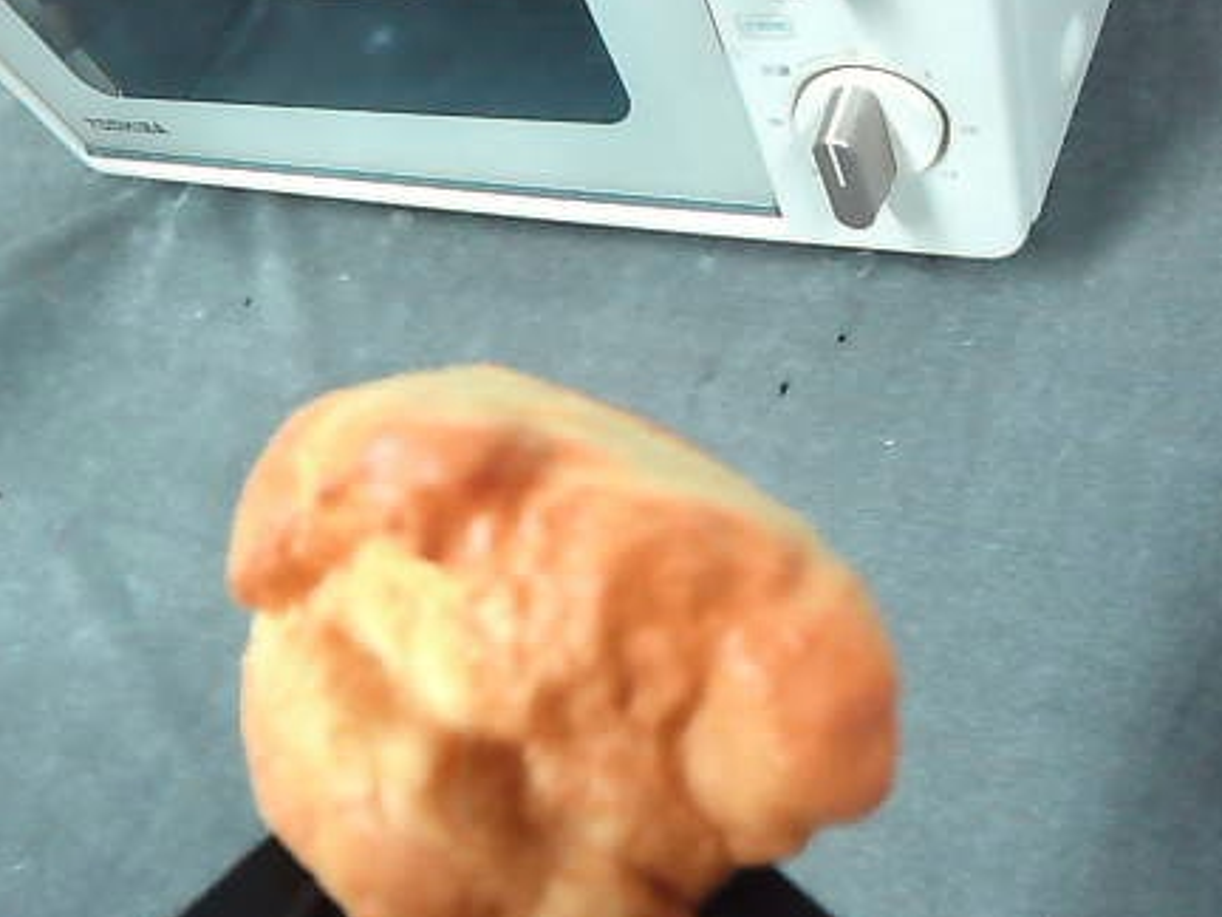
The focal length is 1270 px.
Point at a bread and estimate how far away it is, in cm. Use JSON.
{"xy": [558, 708], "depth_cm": 8.6}
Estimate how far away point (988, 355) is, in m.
0.36
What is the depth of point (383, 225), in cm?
47.6
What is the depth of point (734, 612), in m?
0.09
